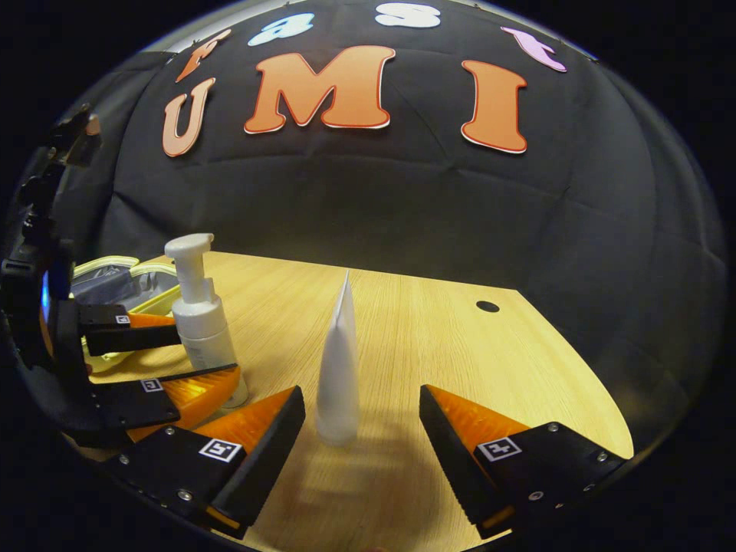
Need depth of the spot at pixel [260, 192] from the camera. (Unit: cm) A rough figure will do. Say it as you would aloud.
Fifty-five centimetres

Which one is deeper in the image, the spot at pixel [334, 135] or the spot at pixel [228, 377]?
The spot at pixel [334, 135]

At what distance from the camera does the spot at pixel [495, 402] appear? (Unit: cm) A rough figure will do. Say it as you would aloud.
Twenty-three centimetres

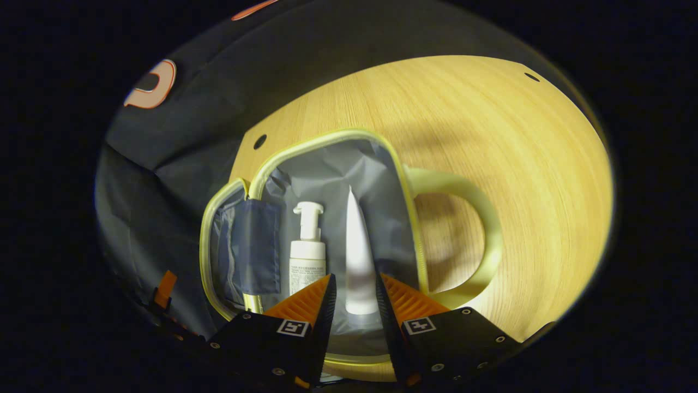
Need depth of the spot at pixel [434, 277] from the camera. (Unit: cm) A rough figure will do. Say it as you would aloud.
Sixteen centimetres

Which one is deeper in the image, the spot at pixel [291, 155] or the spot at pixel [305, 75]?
The spot at pixel [305, 75]

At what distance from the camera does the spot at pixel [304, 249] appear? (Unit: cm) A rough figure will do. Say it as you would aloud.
Nineteen centimetres

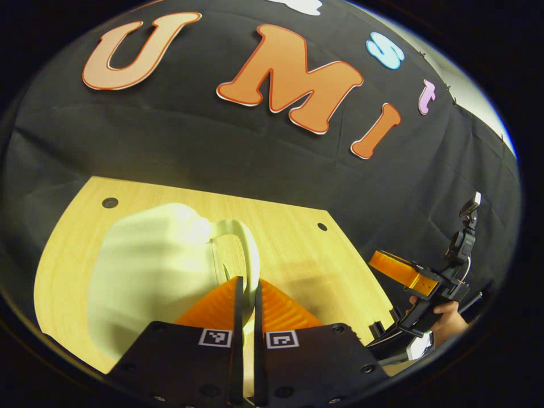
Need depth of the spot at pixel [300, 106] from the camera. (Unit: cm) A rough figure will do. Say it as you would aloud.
Forty-seven centimetres

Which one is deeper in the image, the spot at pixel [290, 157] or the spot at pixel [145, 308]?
The spot at pixel [290, 157]

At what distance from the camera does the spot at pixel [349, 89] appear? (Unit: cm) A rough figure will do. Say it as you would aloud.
Forty-four centimetres

